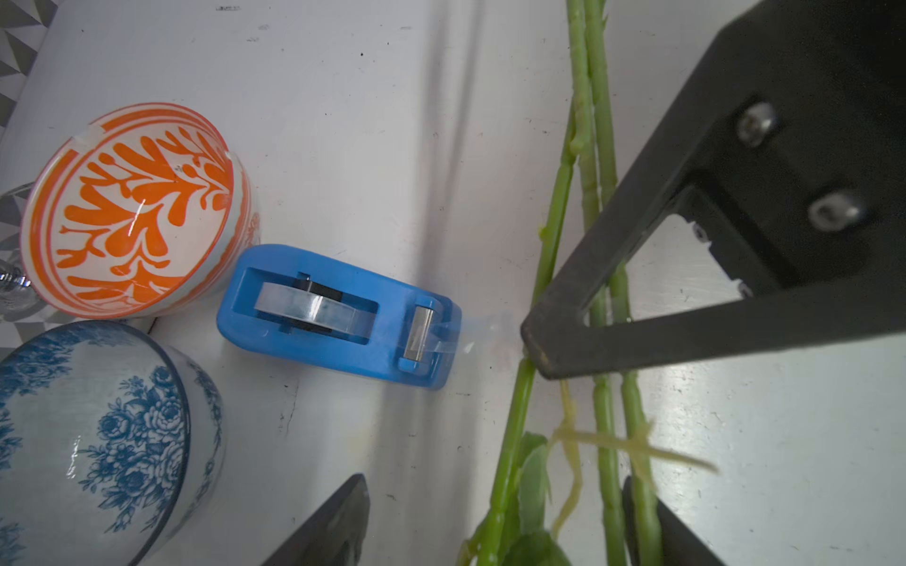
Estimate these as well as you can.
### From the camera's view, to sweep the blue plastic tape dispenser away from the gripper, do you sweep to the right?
no

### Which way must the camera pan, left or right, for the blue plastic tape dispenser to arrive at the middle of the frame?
left

